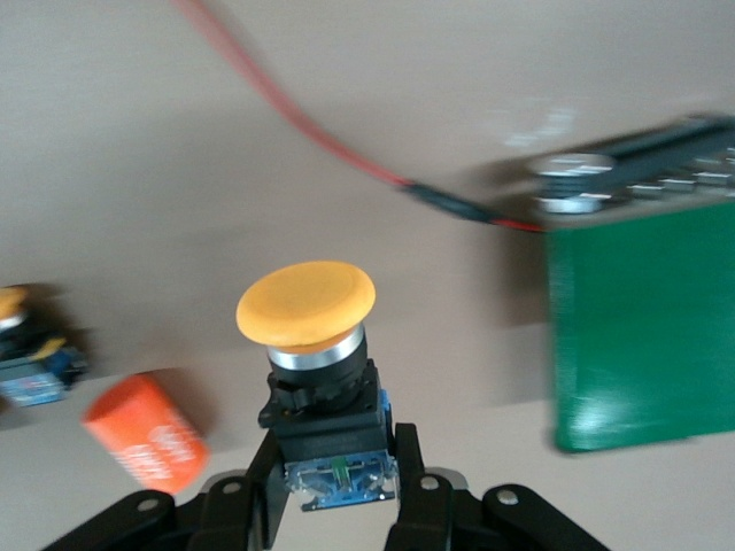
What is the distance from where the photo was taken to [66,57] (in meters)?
0.230

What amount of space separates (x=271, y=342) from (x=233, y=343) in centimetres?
21.3

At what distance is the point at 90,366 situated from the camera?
1.069 feet

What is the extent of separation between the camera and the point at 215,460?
1.219 feet

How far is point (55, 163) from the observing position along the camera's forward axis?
255 millimetres

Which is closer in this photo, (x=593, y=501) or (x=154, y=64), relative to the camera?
(x=154, y=64)

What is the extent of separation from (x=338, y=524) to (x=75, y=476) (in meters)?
0.233

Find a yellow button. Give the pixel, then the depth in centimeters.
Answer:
[307,301], 12.0 centimeters

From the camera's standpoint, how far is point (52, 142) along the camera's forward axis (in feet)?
0.818

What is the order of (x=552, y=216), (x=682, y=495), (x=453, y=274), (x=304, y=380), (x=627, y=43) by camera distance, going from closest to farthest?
(x=304, y=380)
(x=552, y=216)
(x=627, y=43)
(x=453, y=274)
(x=682, y=495)

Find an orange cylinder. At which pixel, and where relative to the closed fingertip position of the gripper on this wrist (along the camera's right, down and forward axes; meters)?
[145,431], offset (-0.145, 0.042, 0.140)

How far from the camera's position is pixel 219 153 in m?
0.253

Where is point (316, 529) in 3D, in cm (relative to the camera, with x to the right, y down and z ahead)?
(-5.1, 23.3, 41.3)

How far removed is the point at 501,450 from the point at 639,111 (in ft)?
0.871

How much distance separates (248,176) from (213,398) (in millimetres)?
179

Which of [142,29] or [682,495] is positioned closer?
[142,29]

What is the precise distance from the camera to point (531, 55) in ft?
0.753

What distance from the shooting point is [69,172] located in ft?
0.845

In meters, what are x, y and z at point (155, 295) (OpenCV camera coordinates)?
(-0.144, 0.010, 0.296)
